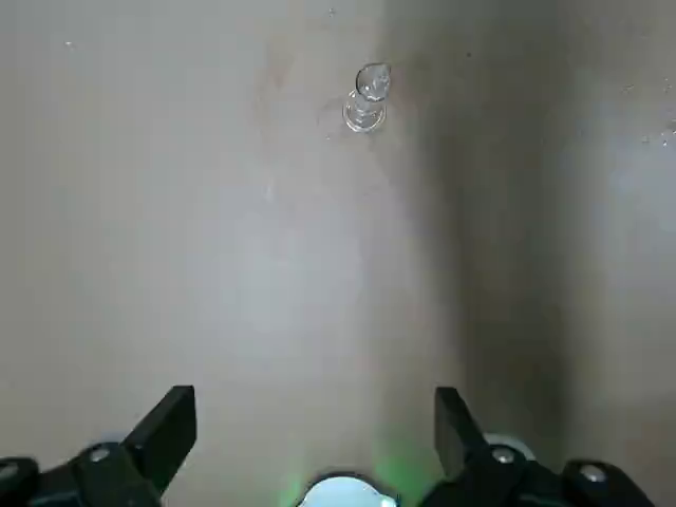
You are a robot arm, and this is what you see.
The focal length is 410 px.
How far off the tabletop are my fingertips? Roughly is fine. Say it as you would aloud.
Forty-six centimetres
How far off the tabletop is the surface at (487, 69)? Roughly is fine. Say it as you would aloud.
Zero centimetres
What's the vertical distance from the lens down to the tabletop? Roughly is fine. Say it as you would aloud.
Sixty centimetres
